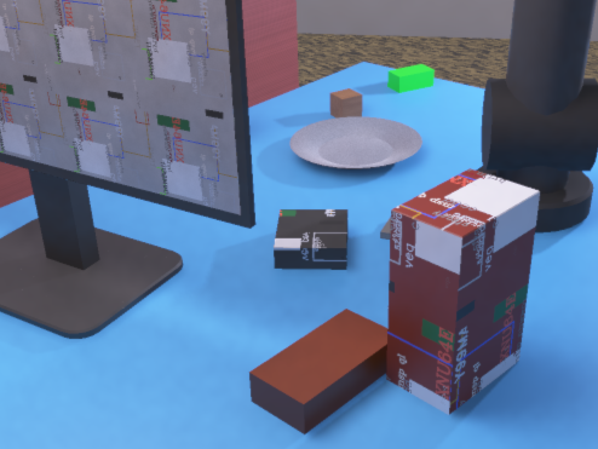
greater camera distance (the plate @ (356,142), the surface at (373,315)): The plate @ (356,142).
the block @ (410,78) depth: 133.8 cm.
more distant: the surface at (408,197) or the surface at (11,309): The surface at (408,197).
nearest pick (the surface at (125,248), the surface at (530,333)): The surface at (530,333).
the box @ (311,240) depth: 88.3 cm.
